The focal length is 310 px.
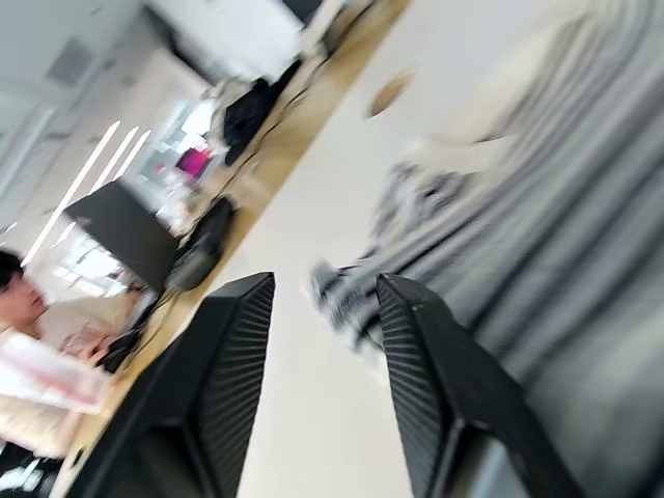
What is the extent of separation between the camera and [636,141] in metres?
0.096

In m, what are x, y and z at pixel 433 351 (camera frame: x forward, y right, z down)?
(0.062, 0.020, 0.017)

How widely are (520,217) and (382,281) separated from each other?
0.055 metres

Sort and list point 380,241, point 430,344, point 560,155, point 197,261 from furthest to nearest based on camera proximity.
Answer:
point 197,261 > point 380,241 > point 560,155 > point 430,344

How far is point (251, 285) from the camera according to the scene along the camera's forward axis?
8.5 cm

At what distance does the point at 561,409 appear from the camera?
0.251ft

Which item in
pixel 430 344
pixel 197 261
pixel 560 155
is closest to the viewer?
pixel 430 344

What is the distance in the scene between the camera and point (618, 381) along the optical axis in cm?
7.1

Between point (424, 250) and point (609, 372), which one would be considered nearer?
point (609, 372)

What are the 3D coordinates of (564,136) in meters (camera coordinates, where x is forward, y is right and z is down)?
(0.115, 0.085, -0.047)

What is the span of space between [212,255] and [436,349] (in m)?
0.412

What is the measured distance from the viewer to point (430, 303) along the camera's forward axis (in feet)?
0.252

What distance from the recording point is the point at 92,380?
0.508m

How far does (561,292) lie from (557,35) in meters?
0.132

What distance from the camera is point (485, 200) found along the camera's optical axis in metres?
0.126

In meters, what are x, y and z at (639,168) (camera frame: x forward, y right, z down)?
(0.091, 0.090, -0.029)

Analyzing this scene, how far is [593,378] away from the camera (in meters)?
0.075

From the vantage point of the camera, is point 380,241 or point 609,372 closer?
point 609,372

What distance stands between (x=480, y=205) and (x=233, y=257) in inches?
12.25

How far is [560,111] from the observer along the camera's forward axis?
12.2 cm

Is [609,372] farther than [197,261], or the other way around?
[197,261]

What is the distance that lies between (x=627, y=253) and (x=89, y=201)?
0.828 m
